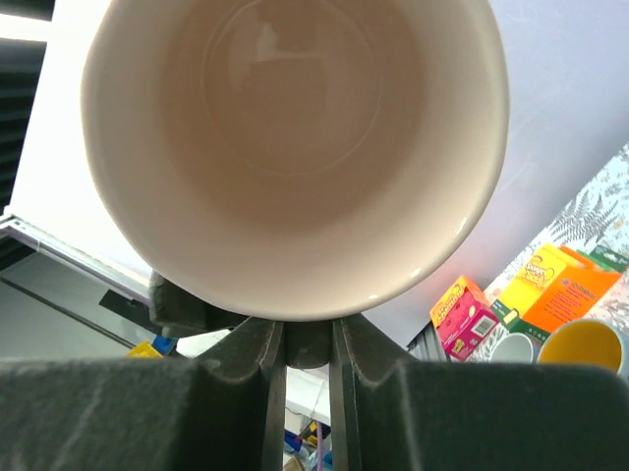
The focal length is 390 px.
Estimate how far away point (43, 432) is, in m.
0.030
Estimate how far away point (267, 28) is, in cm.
12.5
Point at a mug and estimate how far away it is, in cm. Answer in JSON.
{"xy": [296, 156], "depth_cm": 14.2}
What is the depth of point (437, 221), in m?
0.100
